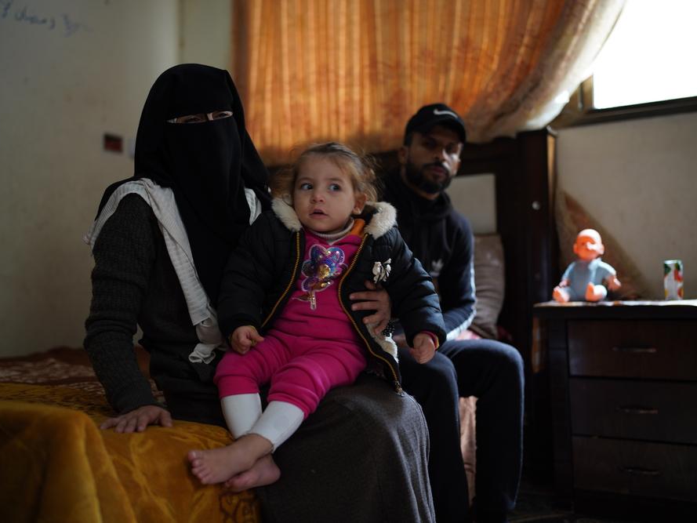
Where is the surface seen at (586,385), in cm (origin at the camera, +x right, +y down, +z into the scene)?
(84, 44, 219)

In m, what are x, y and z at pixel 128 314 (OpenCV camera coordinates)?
(-0.47, 0.11, 1.30)

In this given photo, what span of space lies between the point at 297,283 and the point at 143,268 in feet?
1.16

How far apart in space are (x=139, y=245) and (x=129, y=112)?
2405 millimetres

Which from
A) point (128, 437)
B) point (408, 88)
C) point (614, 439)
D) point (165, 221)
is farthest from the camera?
point (408, 88)

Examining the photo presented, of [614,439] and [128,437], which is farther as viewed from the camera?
[614,439]

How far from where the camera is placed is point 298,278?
1.46 meters

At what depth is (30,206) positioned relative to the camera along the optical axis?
297 centimetres

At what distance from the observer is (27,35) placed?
116 inches

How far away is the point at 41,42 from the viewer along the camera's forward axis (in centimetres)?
301

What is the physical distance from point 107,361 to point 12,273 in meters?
2.02

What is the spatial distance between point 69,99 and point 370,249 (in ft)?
7.71

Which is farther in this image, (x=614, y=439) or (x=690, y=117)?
(x=690, y=117)

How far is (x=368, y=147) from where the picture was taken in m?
3.21

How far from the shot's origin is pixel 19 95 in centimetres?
291

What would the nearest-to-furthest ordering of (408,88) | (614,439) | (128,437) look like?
1. (128,437)
2. (614,439)
3. (408,88)

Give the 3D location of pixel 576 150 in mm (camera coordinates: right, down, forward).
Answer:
(1036, -502, 2803)

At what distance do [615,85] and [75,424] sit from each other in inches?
107

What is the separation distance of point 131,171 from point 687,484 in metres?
3.09

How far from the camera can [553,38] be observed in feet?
8.71

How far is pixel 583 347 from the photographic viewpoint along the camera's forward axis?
7.23 ft

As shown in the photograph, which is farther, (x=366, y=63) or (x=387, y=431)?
(x=366, y=63)

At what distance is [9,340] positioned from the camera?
9.48 ft
